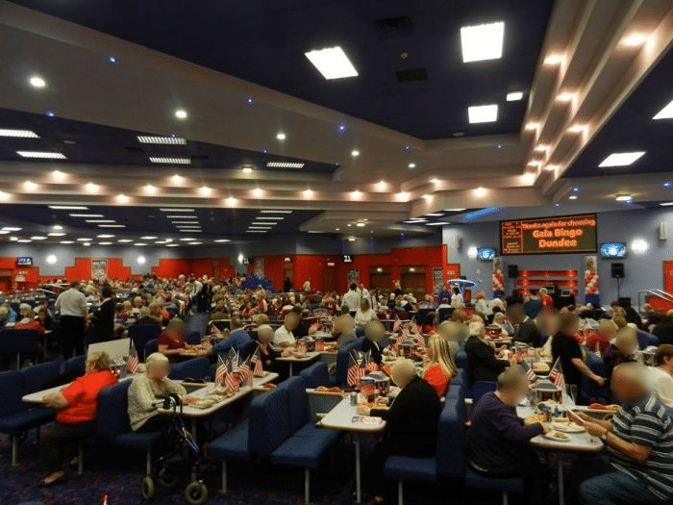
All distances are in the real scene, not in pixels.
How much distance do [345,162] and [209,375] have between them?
5981 millimetres

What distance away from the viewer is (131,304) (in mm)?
12930

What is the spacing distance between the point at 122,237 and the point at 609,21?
25.9m

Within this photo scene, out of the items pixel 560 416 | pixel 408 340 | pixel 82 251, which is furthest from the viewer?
pixel 82 251

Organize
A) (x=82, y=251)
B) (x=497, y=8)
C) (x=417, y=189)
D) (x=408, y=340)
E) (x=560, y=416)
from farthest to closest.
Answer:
(x=82, y=251) > (x=417, y=189) > (x=408, y=340) > (x=497, y=8) > (x=560, y=416)

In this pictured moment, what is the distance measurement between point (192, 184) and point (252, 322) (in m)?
4.40

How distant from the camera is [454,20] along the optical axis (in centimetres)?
480

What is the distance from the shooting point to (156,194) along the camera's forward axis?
42.4ft

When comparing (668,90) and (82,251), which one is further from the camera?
(82,251)

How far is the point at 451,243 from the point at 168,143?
1186cm

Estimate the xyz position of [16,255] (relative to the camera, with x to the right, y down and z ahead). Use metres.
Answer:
(-19.22, 0.17, 28.88)

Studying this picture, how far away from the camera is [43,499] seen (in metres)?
4.07

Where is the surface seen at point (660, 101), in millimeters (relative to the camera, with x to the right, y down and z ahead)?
(3698, -1725, 5488)

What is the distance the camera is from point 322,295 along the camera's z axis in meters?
19.2

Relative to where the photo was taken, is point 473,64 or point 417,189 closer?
point 473,64

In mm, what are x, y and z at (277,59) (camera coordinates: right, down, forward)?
(-700, -2289, 5688)

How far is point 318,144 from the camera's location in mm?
8883

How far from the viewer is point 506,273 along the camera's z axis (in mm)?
16297

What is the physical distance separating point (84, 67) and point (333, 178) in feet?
26.2

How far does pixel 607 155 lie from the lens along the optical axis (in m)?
8.04

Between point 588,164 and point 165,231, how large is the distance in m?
19.8

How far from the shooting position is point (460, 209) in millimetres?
13219

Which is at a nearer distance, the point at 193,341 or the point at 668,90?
the point at 668,90
